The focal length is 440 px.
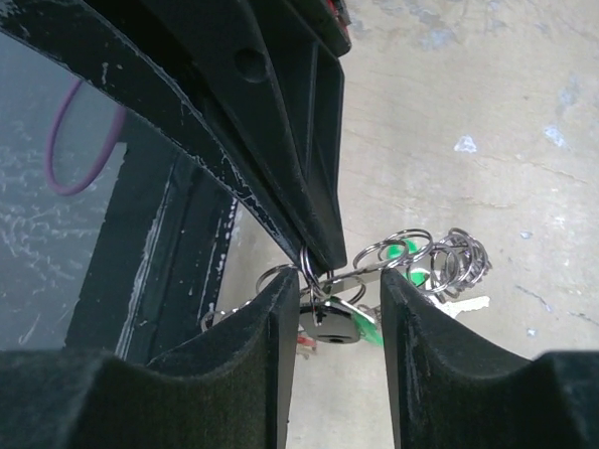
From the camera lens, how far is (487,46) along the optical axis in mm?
364

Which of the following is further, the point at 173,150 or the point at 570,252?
the point at 173,150

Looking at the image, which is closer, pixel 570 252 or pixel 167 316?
pixel 570 252

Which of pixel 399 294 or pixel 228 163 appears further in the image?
pixel 228 163

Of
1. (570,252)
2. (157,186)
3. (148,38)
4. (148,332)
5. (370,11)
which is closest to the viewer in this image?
(148,38)

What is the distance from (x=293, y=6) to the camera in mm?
137

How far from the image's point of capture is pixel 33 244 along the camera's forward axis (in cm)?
38.3

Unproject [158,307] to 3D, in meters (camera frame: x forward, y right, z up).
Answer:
(0.345, -0.106, -0.063)

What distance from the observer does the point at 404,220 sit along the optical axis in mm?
330

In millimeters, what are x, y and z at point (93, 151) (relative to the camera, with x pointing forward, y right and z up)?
(403, -180, 64)

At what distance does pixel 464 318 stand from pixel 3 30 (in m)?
0.29

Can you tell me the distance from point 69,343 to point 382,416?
23.9 centimetres

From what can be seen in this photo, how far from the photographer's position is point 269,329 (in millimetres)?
95

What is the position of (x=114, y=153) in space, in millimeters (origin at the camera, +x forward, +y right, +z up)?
(397, -159, 61)

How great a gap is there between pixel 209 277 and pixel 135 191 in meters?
0.10

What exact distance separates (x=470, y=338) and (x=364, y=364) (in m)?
0.23

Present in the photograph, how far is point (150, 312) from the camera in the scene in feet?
1.13

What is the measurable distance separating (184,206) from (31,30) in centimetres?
26.7

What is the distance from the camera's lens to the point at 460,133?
343 millimetres

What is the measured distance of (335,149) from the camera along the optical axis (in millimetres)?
168

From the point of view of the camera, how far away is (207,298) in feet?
1.12

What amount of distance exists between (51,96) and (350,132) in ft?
0.94

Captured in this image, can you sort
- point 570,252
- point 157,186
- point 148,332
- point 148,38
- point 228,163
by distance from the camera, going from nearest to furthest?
point 148,38 < point 228,163 < point 570,252 < point 148,332 < point 157,186
